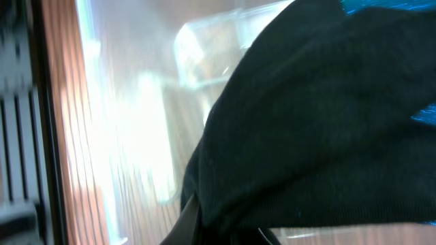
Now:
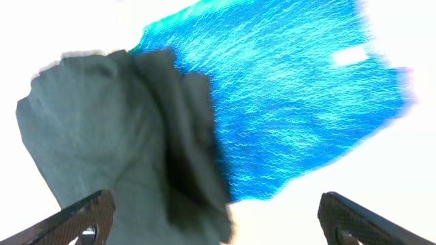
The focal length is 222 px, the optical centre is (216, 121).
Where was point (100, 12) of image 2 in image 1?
out of view
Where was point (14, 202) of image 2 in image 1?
[132, 131]
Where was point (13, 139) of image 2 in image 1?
[155, 75]
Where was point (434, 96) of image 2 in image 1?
out of view
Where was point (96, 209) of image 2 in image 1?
on the gripper
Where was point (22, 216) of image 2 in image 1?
[133, 145]
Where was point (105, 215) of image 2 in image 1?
on the gripper
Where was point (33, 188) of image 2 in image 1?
[152, 124]
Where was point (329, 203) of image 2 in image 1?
on the gripper
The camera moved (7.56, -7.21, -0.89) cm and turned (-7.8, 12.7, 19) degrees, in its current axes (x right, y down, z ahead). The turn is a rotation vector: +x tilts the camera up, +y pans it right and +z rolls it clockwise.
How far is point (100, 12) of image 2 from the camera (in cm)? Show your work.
In image 1: out of view, so can't triangulate
Estimated depth ≈ 23.4 cm
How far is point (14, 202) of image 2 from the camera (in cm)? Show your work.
In image 1: (132, 131)
Lens distortion: small
Corrected for the turn = (132, 131) rotated by (7.8, -12.7, -19) degrees = (75, 139)
Parallax in y = 139 − 202 = -63 px
Pixels from centre = 139 − 121 = 18 px
Depth = (focal length × move down − pixels from centre × move ahead) / parallax = (222 × (-7.21) − 18 × (-0.89)) / (-63) = (-1600.62 − (-16.02)) / (-63) = -1584.6 / (-63) = 25.2 cm
